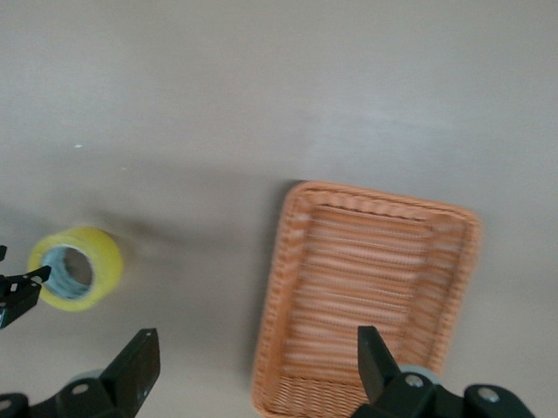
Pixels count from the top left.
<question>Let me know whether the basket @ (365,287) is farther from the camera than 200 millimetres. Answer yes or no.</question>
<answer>yes</answer>
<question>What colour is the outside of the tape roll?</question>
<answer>The outside of the tape roll is yellow.</answer>
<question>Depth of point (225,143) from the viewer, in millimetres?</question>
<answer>458 millimetres</answer>
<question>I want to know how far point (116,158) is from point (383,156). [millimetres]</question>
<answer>367 millimetres</answer>
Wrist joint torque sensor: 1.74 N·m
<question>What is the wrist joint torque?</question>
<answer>The wrist joint torque is 1.74 N·m.</answer>
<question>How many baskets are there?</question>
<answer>One basket</answer>
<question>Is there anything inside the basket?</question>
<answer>No, the basket is empty.</answer>
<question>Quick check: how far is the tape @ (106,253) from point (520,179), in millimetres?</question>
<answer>577 millimetres</answer>
